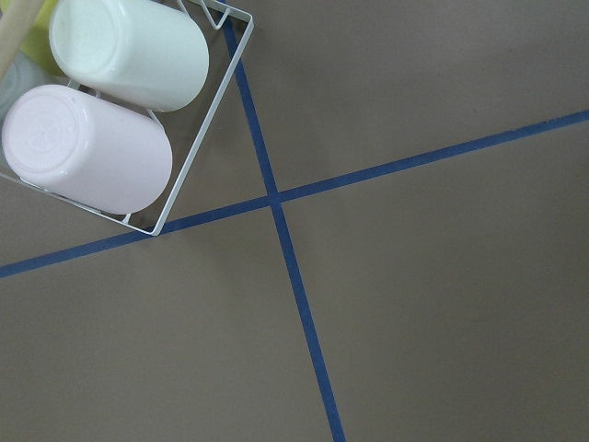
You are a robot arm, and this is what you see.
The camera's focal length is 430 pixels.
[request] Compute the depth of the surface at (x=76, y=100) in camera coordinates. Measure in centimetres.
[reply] 23 centimetres
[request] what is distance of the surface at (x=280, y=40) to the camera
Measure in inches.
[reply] 16 inches
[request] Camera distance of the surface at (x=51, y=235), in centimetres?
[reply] 39 centimetres
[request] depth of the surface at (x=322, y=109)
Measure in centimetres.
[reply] 40 centimetres
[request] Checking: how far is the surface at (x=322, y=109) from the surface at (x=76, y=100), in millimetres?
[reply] 228 millimetres
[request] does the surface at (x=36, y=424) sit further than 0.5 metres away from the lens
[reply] no
